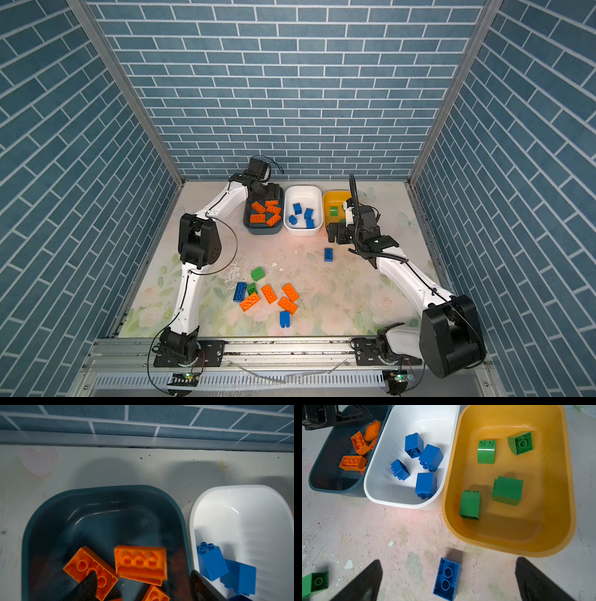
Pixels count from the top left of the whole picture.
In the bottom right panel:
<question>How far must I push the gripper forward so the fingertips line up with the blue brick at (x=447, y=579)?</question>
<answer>71 mm</answer>
